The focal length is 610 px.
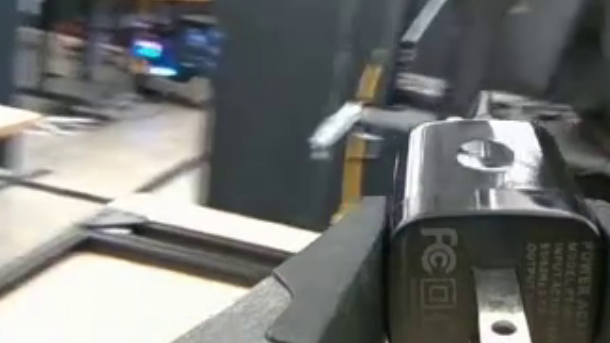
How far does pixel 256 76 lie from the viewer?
8.694ft

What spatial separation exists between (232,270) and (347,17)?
6.384 feet

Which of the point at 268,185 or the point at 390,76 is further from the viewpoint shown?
the point at 268,185

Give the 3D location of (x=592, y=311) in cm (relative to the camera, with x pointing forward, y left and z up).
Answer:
(8.7, -4.3, -2.1)

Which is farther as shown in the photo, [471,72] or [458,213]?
[471,72]

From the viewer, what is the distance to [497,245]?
85 millimetres

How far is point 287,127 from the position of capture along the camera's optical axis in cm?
268.0

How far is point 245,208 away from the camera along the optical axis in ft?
9.18

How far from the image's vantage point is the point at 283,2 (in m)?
2.53

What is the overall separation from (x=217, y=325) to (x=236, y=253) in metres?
0.69

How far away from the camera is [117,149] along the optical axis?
376.1cm

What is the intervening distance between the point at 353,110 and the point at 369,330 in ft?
3.47

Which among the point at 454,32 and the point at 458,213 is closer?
the point at 458,213

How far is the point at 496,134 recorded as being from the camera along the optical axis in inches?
4.10

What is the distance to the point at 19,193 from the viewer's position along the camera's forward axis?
300.9 centimetres

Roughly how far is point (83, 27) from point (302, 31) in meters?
2.42

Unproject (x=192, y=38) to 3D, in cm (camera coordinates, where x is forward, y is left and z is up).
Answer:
(448.6, 77.0, 94.6)
